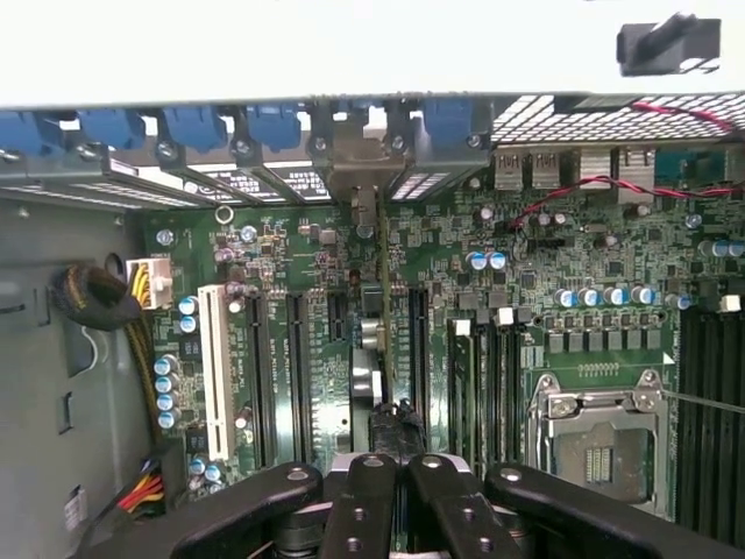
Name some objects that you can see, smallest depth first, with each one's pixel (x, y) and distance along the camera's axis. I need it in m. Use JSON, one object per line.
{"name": "blue plastic latch", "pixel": [28, 133], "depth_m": 0.107}
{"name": "blue plastic latch", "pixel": [116, 128], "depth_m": 0.109}
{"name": "blue plastic latch", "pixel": [200, 128], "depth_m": 0.109}
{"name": "blue plastic latch", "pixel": [277, 127], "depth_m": 0.111}
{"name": "blue plastic latch", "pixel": [447, 122], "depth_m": 0.111}
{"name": "black cable bundle", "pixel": [90, 296], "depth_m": 0.172}
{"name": "white PCI slot", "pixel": [218, 390], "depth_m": 0.226}
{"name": "black RAM slot", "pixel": [418, 298], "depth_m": 0.232}
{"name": "black RAM slot", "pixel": [336, 301], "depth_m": 0.232}
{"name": "green motherboard", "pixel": [586, 297], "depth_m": 0.233}
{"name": "black RAM slot", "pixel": [298, 332], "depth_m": 0.234}
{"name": "black RAM slot", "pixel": [512, 337], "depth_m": 0.235}
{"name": "black RAM slot", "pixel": [257, 367], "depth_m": 0.235}
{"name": "black RAM slot", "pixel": [494, 387], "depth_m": 0.238}
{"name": "black RAM slot", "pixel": [480, 468], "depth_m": 0.241}
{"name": "silver CPU socket", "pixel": [612, 443], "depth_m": 0.242}

